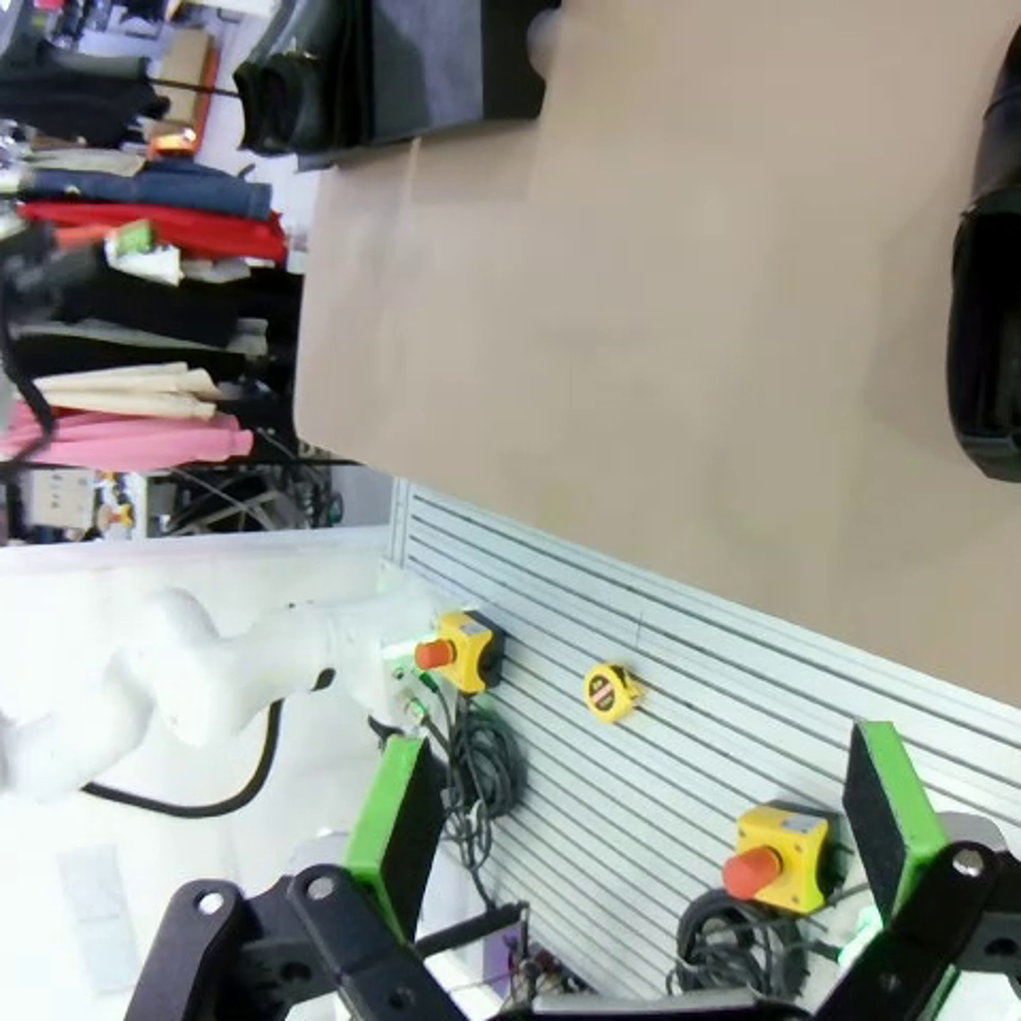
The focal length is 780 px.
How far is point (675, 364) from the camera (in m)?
0.553
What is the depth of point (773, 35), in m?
0.465
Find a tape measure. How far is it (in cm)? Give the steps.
Pixel: (609, 690)
Edges: (591, 669), (627, 714)
Apparent size = √((627 − 591)² + (714 − 669)²) = 58 px
Physical size ≈ 6.2 cm
Depth = focal length × physical size ÷ apparent size = 780 × 6.2 ÷ 58 = 83.4 cm
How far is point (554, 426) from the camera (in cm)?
65.2
